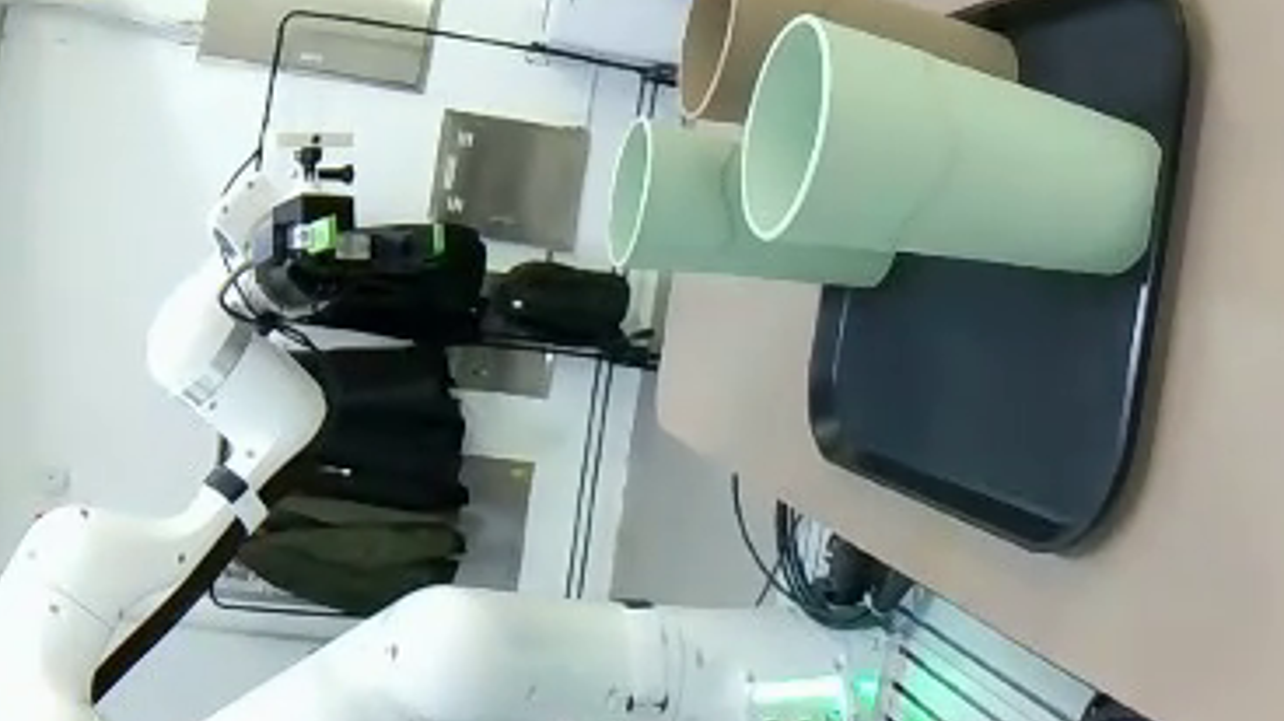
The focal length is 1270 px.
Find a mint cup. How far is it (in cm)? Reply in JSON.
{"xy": [883, 148], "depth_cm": 43.9}
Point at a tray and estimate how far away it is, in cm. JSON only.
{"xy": [981, 386], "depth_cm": 62.8}
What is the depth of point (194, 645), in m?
4.08
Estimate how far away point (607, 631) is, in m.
0.98
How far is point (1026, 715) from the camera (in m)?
0.82
